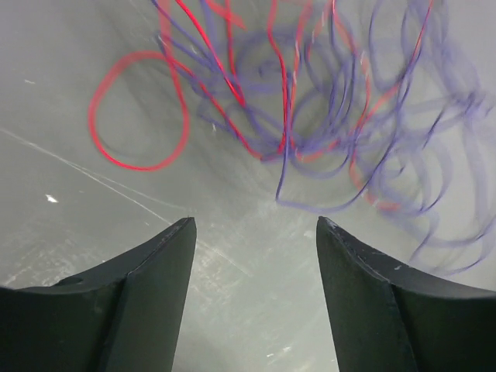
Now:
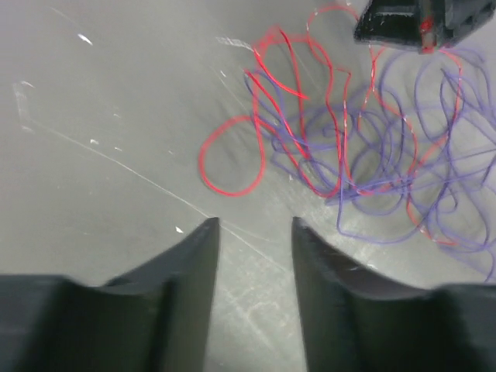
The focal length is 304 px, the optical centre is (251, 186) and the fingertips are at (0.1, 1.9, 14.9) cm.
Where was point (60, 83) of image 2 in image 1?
out of view
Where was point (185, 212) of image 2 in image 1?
[65, 175]
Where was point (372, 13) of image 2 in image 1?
out of view
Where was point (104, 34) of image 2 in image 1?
out of view
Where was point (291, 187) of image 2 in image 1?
[215, 140]
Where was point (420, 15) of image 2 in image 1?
out of view
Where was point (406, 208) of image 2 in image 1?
[349, 169]
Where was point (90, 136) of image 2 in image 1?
out of view
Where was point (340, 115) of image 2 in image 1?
[282, 48]
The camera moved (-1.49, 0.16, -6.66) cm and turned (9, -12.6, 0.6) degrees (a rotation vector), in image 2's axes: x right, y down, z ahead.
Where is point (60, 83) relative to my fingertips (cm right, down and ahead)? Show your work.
In image 1: out of view, so can't triangulate
Depth by eye ≈ 26.0 cm
Right of the camera ≈ -16.6 cm
Down from the camera ≈ -9.0 cm
Offset = (right, down, depth) - fingertips = (-16.6, -9.0, 26.0) - (0.1, 1.9, 14.9) = (-16.7, -10.9, 11.1) cm
Would closing now pinch that exact spot? no
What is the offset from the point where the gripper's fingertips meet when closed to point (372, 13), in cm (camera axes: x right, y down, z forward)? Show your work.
In image 1: out of view, so can't triangulate
Depth by eye ≈ 24.1 cm
Right of the camera ≈ 9.7 cm
Down from the camera ≈ -13.9 cm
Offset = (right, down, depth) - fingertips = (9.7, -13.9, 24.1) - (0.1, 1.9, 14.9) = (9.6, -15.8, 9.2) cm
Would closing now pinch that exact spot? no
